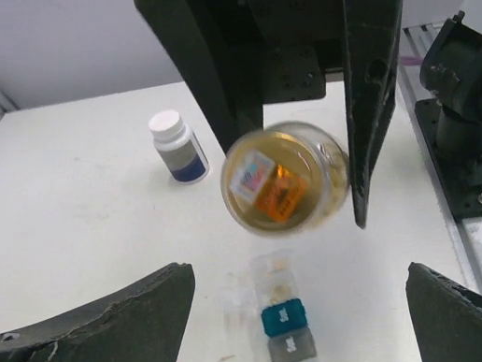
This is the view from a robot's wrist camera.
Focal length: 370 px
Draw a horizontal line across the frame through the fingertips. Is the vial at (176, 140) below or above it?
above
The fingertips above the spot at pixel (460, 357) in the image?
yes
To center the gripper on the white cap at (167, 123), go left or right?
left
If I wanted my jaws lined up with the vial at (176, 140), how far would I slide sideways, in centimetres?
left by 14.8 centimetres
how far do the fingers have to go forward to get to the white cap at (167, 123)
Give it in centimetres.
28.0 centimetres
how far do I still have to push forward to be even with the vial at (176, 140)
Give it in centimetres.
27.3 centimetres
